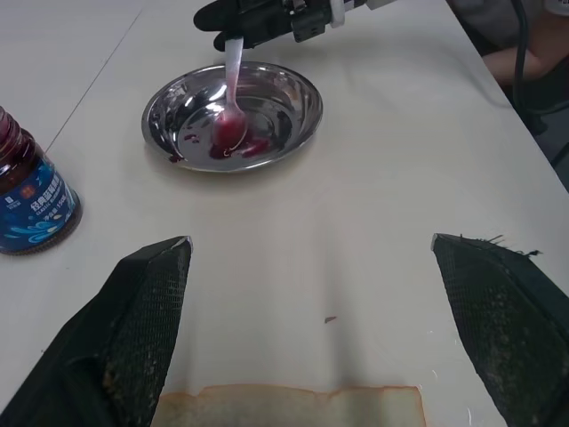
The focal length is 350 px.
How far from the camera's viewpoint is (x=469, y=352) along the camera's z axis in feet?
0.272

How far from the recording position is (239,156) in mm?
266

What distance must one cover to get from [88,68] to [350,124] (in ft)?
0.949

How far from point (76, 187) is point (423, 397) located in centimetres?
26.2

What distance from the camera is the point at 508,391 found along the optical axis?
0.070 meters

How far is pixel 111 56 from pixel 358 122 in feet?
0.950

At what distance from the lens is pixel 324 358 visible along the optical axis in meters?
0.173

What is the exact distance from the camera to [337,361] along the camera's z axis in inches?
6.77

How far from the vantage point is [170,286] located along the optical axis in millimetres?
85

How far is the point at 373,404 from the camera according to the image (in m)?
0.151

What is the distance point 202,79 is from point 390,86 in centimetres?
17.1

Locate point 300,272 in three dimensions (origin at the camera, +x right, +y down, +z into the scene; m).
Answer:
(0.009, 0.033, 0.205)

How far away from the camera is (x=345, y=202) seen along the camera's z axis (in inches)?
9.31

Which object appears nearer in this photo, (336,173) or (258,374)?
(258,374)

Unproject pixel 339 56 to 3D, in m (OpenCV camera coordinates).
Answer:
(0.056, -0.164, 0.355)

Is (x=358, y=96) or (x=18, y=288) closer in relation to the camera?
(x=18, y=288)

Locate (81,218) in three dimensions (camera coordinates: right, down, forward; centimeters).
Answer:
(-14.0, 0.1, 23.9)

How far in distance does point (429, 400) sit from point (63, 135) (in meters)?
0.332

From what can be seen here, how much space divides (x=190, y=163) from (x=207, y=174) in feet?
0.078

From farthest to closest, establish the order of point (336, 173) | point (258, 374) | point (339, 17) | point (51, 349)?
point (339, 17) → point (336, 173) → point (258, 374) → point (51, 349)

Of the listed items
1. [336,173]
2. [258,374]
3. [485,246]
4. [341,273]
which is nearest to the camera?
[485,246]

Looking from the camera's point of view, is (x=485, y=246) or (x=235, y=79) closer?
(x=485, y=246)

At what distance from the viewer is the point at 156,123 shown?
272 mm
